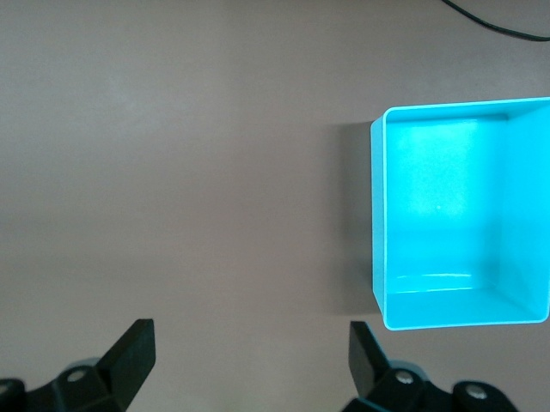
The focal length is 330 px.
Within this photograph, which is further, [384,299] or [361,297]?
[361,297]

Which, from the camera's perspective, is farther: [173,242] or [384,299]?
[173,242]

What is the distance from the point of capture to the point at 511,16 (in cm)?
48.0

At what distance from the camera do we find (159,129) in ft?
1.680

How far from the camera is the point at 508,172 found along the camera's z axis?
1.667 feet

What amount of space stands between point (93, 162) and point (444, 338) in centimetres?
64.5

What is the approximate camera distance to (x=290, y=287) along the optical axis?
1.797ft

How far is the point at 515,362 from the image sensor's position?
559mm

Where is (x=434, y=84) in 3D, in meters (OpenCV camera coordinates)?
(0.237, -0.185, 0.497)

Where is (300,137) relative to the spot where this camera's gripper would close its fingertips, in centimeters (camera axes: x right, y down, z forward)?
(4.6, -16.6, 34.5)

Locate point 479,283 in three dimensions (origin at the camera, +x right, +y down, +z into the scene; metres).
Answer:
(0.331, 0.125, 0.540)

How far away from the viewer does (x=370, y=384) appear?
0.373 feet

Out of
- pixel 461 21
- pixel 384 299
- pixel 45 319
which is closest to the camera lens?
pixel 384 299

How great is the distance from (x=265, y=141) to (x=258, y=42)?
144 mm

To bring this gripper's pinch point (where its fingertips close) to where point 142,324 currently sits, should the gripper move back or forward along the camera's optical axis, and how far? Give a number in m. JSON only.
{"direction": "back", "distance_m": 0.022}

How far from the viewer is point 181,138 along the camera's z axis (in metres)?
0.513

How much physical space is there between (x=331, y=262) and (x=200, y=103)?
322 millimetres

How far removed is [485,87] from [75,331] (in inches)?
30.69

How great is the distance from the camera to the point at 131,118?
51.1 centimetres

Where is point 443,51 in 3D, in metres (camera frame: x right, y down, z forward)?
(0.247, -0.231, 0.489)

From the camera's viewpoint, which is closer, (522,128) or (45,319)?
(522,128)

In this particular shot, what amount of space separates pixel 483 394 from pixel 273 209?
0.441 meters

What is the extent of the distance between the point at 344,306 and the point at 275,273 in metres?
0.128

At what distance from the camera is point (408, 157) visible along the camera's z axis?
0.509 m

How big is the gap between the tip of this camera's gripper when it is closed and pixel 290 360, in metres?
0.456

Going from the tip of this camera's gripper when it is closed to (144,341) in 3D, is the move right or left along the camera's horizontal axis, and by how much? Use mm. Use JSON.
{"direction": "left", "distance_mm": 45}

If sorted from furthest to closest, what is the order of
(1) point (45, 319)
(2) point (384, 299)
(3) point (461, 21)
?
(1) point (45, 319) > (3) point (461, 21) > (2) point (384, 299)
